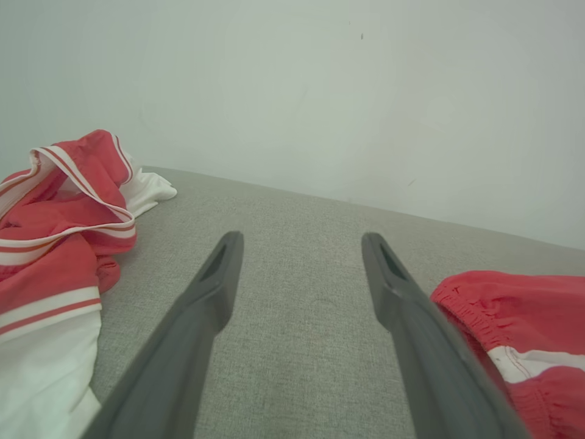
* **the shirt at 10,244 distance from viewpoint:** 174 mm
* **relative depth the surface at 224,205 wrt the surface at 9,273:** 213 mm
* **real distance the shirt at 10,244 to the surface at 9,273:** 18 mm
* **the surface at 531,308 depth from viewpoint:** 218 mm
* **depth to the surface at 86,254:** 208 mm
